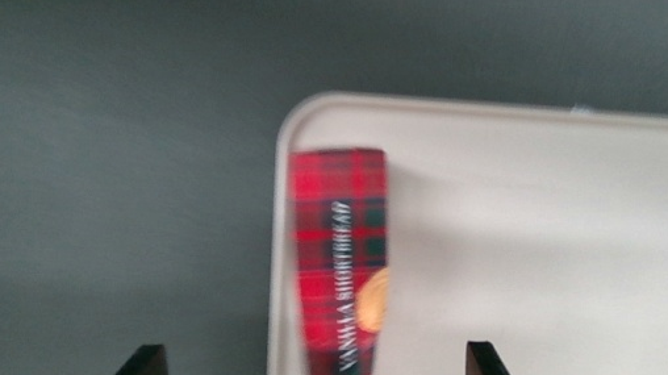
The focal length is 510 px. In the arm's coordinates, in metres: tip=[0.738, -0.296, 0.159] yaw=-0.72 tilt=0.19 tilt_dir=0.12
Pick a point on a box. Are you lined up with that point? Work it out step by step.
Box: pixel (339, 267)
Where the gripper would land: (306, 310)
Error right in the picture ≈ 0.014 m
Error up in the picture ≈ 0.018 m
Picture right, in the arm's axes = (cos(yaw), sin(yaw)) = (cos(-0.72), sin(-0.72)) = (0.752, -0.659)
Picture up, in the arm's axes = (-sin(yaw), cos(yaw)) = (0.659, 0.752)
Move = error right × picture right + error up × picture up = 0.014 × (0.752, -0.659) + 0.018 × (0.659, 0.752) = (0.022, 0.004) m
Goal = tip + move = (0.738, -0.296) + (0.022, 0.004) = (0.760, -0.292) m
Length of the move = √(0.022² + 0.004²) = 0.022 m
Lined up (within 0.02 m)? 0.022 ≥ 0.02, so no
